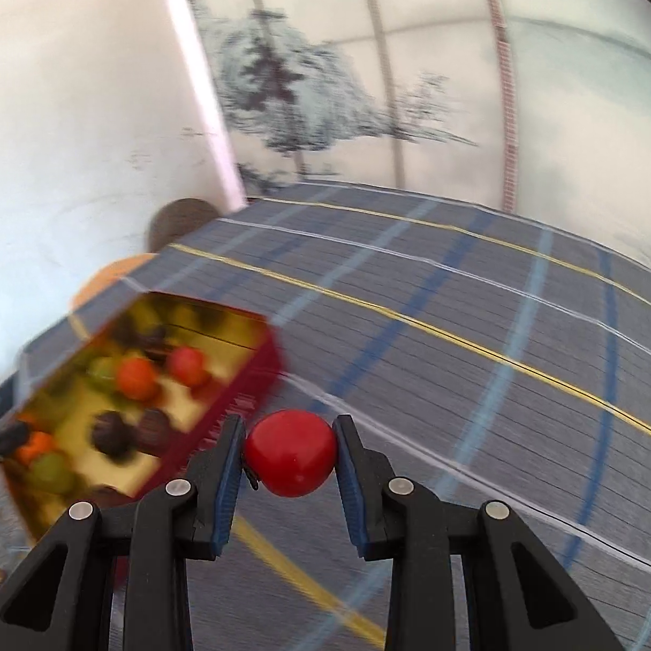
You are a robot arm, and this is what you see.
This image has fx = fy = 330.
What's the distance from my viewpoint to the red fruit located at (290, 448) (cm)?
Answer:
10.2 centimetres
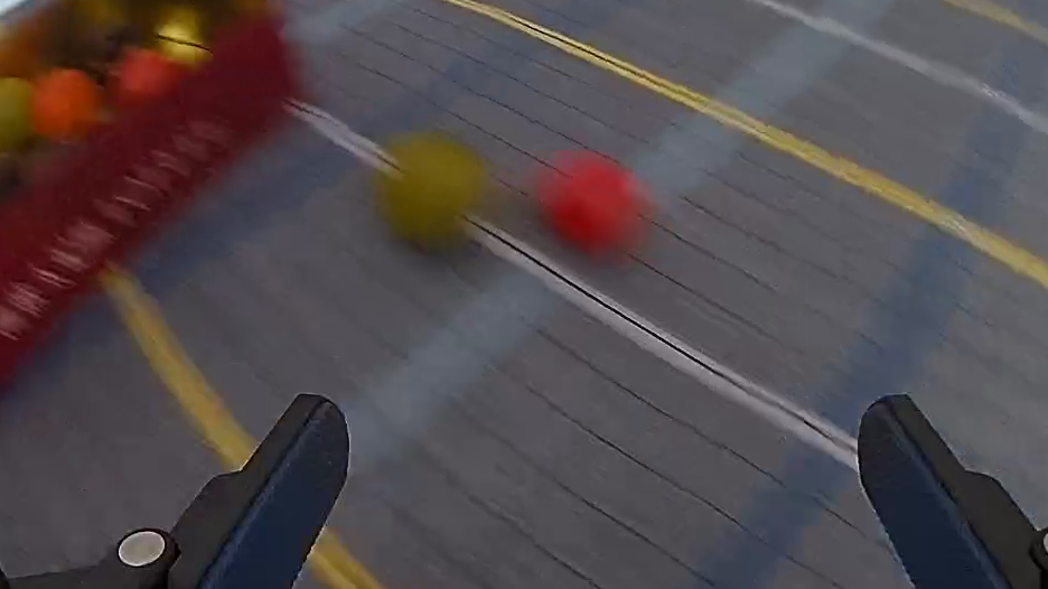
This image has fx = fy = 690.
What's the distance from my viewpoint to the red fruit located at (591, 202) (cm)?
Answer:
21.1 centimetres
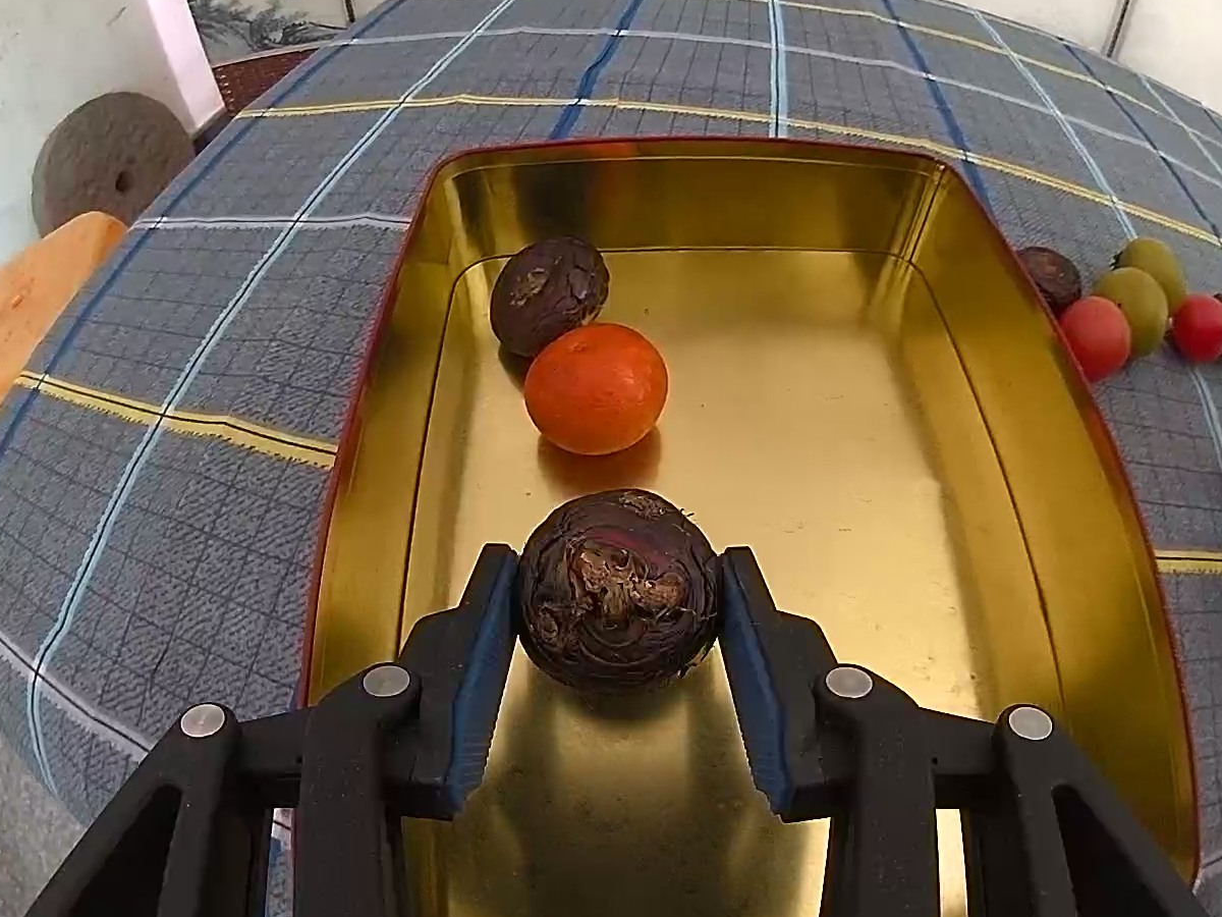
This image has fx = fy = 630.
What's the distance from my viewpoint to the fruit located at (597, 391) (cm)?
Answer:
15.4 centimetres
